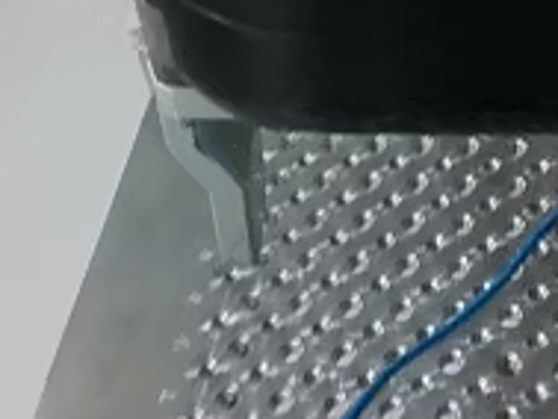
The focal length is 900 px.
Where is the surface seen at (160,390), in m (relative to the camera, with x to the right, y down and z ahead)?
(-0.044, 0.067, 0.340)

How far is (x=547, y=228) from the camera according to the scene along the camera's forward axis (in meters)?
0.346

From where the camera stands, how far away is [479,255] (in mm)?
346

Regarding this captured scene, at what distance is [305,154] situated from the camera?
15.46 inches

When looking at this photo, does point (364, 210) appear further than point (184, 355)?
Yes

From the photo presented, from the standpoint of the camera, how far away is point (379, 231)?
361mm

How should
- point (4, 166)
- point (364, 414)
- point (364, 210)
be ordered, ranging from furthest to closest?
point (4, 166)
point (364, 210)
point (364, 414)

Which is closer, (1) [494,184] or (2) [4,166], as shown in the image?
(1) [494,184]

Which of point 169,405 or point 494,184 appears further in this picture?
point 494,184

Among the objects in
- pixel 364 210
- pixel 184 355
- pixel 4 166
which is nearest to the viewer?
pixel 184 355

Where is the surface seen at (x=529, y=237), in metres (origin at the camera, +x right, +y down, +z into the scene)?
(0.098, 0.011, 0.345)

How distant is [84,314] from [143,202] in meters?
0.056

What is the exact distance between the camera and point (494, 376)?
31.6 centimetres

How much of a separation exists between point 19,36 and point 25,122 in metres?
0.207

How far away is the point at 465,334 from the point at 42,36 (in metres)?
1.378

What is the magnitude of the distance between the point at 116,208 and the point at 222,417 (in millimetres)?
113

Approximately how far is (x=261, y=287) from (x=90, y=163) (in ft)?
3.501

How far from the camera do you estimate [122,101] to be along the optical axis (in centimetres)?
145.3

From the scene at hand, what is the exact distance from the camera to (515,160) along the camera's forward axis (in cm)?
37.0

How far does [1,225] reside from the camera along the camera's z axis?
52.11 inches

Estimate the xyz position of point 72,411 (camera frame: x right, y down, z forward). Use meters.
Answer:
(-0.076, 0.075, 0.342)

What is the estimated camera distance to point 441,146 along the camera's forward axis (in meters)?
0.381

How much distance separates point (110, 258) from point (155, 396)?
68 millimetres
